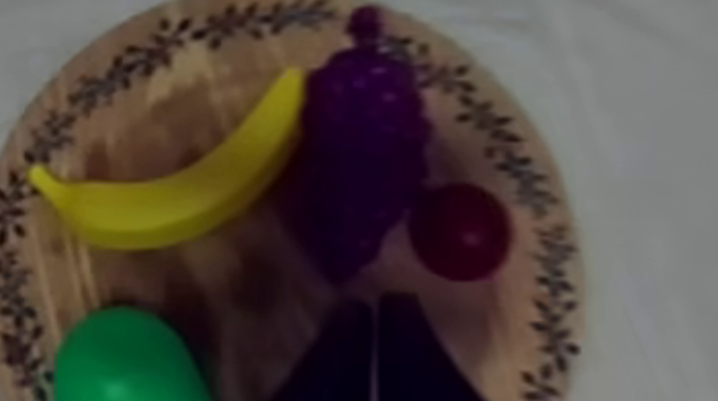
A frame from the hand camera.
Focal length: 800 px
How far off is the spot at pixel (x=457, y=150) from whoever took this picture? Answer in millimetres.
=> Looks like 409 millimetres.
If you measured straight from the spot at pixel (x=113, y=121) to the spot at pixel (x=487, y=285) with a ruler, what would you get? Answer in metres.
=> roughly 0.21 metres
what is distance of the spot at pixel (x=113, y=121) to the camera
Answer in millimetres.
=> The camera is 391 millimetres from the spot at pixel (x=113, y=121).
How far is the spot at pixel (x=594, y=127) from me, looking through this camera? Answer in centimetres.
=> Approximately 43 centimetres.
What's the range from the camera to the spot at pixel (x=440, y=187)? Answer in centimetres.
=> Looks like 38 centimetres.
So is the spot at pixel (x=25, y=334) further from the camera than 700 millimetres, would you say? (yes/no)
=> No.
